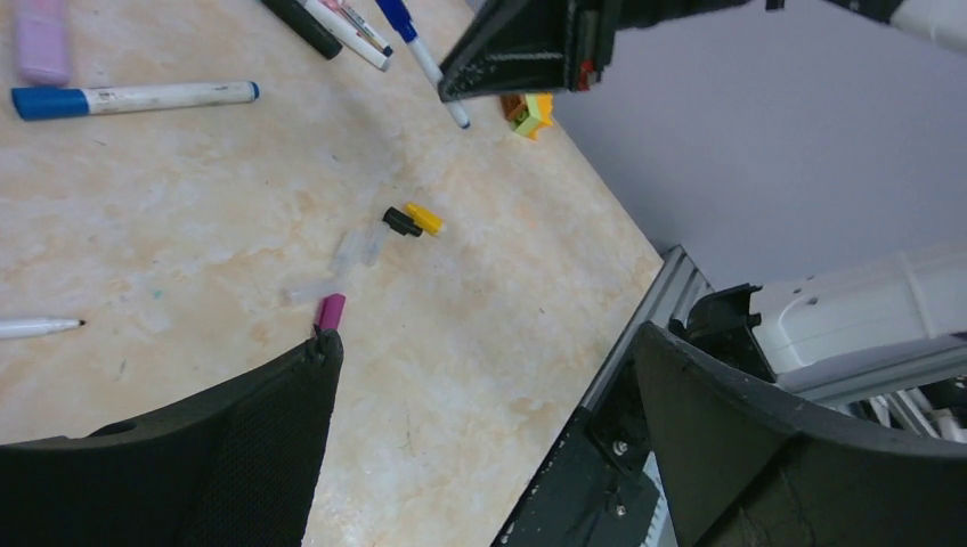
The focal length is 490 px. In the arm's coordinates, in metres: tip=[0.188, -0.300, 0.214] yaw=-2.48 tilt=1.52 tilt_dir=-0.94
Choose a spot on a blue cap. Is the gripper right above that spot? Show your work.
Blue cap: at (41, 103)
Spot straight below the gripper: (282, 477)
Gap right in the image ≈ -0.187 m
Gap up in the image ≈ 0.168 m
Image right, in the arm's axes = (cos(yaw), sin(yaw)) = (cos(-2.48), sin(-2.48)) = (-0.789, -0.614)
Image up, in the arm's axes = (-sin(yaw), cos(yaw)) = (0.614, -0.789)
Move = gap right × image right + gap up × image up = -0.187 × (-0.789, -0.614) + 0.168 × (0.614, -0.789) = (0.251, -0.018) m
Goal = tip + move = (0.188, -0.300) + (0.251, -0.018) = (0.439, -0.318) m
Distance to move = √(0.251² + (-0.018)²) = 0.252 m
Lined up (within 0.02 m)? 0.252 ≥ 0.02, so no
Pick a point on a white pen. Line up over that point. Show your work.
White pen: at (41, 325)
Spot straight below the gripper: (282, 477)
Gap right in the image ≈ -0.133 m
Gap up in the image ≈ 0.048 m
Image right, in the arm's axes = (cos(yaw), sin(yaw)) = (cos(-2.48), sin(-2.48)) = (-0.789, -0.614)
Image up, in the arm's axes = (-sin(yaw), cos(yaw)) = (0.614, -0.789)
Move = gap right × image right + gap up × image up = -0.133 × (-0.789, -0.614) + 0.048 × (0.614, -0.789) = (0.134, 0.044) m
Goal = tip + move = (0.188, -0.300) + (0.134, 0.044) = (0.322, -0.256) m
Distance to move = √(0.134² + 0.044²) = 0.141 m
Lined up already (within 0.02 m)? 0.141 ≥ 0.02, so no
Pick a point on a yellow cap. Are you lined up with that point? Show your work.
Yellow cap: at (428, 221)
Spot straight below the gripper: (282, 477)
Gap right in the image ≈ 0.065 m
Gap up in the image ≈ 0.220 m
Image right, in the arm's axes = (cos(yaw), sin(yaw)) = (cos(-2.48), sin(-2.48)) = (-0.789, -0.614)
Image up, in the arm's axes = (-sin(yaw), cos(yaw)) = (0.614, -0.789)
Move = gap right × image right + gap up × image up = 0.065 × (-0.789, -0.614) + 0.220 × (0.614, -0.789) = (0.084, -0.213) m
Goal = tip + move = (0.188, -0.300) + (0.084, -0.213) = (0.272, -0.513) m
Distance to move = √(0.084² + (-0.213)²) = 0.229 m
Lined up (within 0.02 m)? 0.229 ≥ 0.02, so no
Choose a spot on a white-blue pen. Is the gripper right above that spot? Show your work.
White-blue pen: at (457, 114)
Spot straight below the gripper: (282, 477)
Gap right in the image ≈ 0.018 m
Gap up in the image ≈ 0.199 m
Image right, in the arm's axes = (cos(yaw), sin(yaw)) = (cos(-2.48), sin(-2.48)) = (-0.789, -0.614)
Image up, in the arm's axes = (-sin(yaw), cos(yaw)) = (0.614, -0.789)
Move = gap right × image right + gap up × image up = 0.018 × (-0.789, -0.614) + 0.199 × (0.614, -0.789) = (0.108, -0.168) m
Goal = tip + move = (0.188, -0.300) + (0.108, -0.168) = (0.296, -0.468) m
Distance to move = √(0.108² + (-0.168)²) = 0.200 m
Lined up (within 0.02 m)? 0.200 ≥ 0.02, so no
